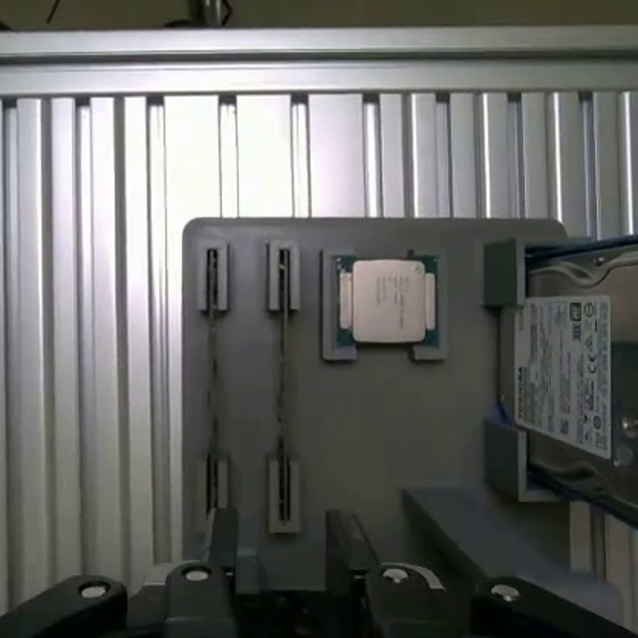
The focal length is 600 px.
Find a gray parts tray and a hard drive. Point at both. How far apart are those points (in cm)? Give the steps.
Gray parts tray: pixel (387, 419), depth ≈ 32.0 cm
Hard drive: pixel (612, 374), depth ≈ 22.3 cm
Offset in the image plane ≈ 7.0 cm
Depth offset = 32.0 - 22.3 = 9.7 cm
Distance = √(offset in the image plane² + depth offset²) = √(7.0² + 9.7²) = 12.0 cm
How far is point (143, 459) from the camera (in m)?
0.33
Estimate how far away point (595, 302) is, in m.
0.23
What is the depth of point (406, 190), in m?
0.33
